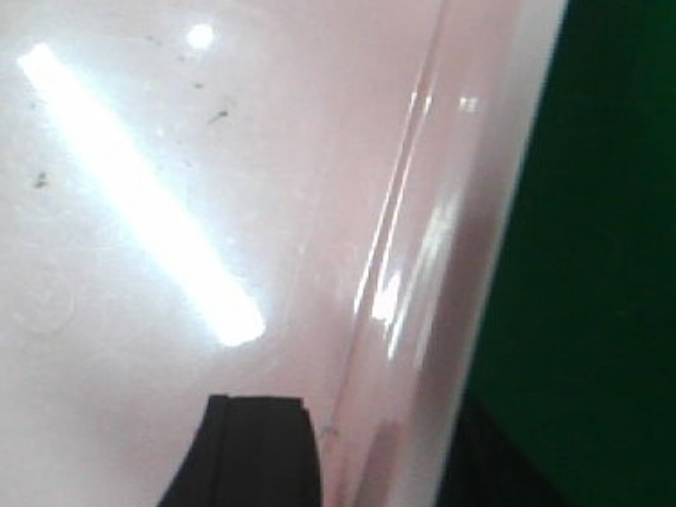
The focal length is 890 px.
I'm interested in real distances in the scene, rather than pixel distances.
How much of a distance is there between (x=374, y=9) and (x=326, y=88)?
0.080ft

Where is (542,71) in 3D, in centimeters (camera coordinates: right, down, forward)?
(4.3, -3.9, 18.8)

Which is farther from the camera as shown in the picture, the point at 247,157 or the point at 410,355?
the point at 247,157

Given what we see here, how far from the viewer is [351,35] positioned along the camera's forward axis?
0.740ft

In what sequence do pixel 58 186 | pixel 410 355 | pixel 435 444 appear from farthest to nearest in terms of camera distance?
pixel 58 186
pixel 410 355
pixel 435 444

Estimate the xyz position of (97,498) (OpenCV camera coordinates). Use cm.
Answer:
(-5.4, 5.5, 20.3)

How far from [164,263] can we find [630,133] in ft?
0.369

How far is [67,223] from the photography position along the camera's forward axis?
0.654 ft

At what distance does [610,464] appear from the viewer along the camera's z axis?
0.691 feet

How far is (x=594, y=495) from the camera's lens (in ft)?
0.692

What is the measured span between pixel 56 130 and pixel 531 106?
0.105 m

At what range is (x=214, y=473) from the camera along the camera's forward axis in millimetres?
91

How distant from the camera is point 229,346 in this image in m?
0.202

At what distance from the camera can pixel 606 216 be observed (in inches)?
8.23

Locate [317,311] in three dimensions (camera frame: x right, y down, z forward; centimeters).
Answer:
(-0.5, 1.3, 20.3)

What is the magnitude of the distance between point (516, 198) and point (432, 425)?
0.397 ft

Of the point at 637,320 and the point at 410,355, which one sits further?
the point at 637,320

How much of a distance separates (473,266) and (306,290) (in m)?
0.049

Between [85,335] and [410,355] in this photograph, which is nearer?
[410,355]

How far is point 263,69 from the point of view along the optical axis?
201 mm

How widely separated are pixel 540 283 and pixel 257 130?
75mm

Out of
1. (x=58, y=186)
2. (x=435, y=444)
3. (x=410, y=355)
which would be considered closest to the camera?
(x=435, y=444)

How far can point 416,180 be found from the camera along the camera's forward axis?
187 mm
